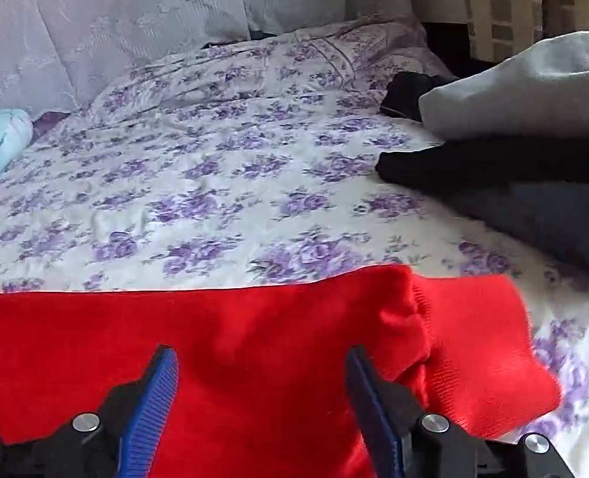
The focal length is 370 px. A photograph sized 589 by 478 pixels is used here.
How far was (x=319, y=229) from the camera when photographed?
27.4 centimetres

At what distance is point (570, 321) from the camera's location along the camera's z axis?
154 mm

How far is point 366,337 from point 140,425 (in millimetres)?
89

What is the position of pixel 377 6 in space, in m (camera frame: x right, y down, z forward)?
(0.230, -0.608, 0.801)

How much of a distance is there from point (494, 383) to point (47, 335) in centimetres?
23.1

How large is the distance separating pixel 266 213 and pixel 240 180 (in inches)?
3.36

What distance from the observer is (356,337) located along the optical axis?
13.7 cm

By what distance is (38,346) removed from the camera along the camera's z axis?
0.565ft

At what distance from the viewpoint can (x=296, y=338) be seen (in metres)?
0.145

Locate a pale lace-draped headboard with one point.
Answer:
(35, 4)

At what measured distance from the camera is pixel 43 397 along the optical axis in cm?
14.3

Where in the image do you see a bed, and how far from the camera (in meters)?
(237, 188), 0.361 meters

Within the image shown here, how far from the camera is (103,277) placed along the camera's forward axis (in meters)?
0.241

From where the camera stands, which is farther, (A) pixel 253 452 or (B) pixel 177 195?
(B) pixel 177 195

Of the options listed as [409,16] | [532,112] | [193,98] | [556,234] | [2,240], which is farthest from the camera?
[409,16]

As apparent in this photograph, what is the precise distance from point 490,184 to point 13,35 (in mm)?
1011

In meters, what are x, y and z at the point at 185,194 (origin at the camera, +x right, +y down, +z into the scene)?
(-0.110, -0.046, 0.359)

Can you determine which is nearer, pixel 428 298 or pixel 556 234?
pixel 428 298

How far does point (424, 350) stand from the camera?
0.121 meters
